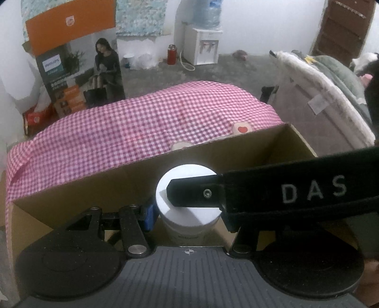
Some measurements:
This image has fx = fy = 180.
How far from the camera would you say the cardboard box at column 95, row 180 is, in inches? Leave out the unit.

5.2

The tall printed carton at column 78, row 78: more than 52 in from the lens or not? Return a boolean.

False

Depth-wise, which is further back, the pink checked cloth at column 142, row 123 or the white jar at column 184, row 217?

pink checked cloth

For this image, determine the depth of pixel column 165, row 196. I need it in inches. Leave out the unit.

4.9

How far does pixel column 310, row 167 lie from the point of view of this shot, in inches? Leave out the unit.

2.2

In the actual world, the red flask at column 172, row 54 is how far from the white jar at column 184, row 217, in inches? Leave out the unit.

62.9

